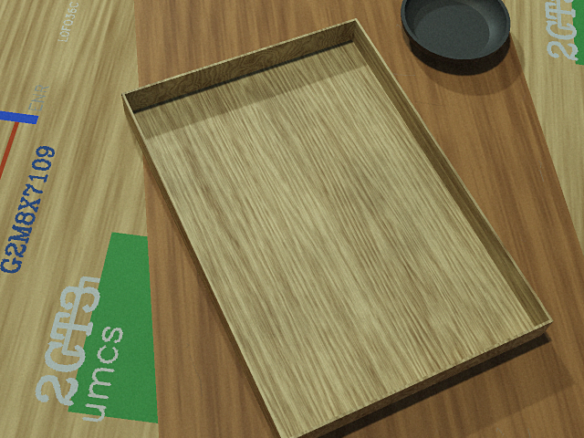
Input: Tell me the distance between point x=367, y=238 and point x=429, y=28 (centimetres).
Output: 16.7 cm
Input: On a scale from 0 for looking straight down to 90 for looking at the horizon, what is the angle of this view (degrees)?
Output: 30 deg
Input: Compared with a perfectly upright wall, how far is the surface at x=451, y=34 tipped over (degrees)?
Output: 90 deg
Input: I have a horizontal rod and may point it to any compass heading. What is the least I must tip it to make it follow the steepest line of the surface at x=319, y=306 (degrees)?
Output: 0 deg
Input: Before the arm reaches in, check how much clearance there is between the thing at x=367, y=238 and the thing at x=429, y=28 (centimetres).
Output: 2.8 cm
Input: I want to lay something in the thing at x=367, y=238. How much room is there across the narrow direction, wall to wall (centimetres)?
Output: 15.6 cm
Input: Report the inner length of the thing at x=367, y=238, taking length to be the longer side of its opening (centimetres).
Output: 22.6 cm
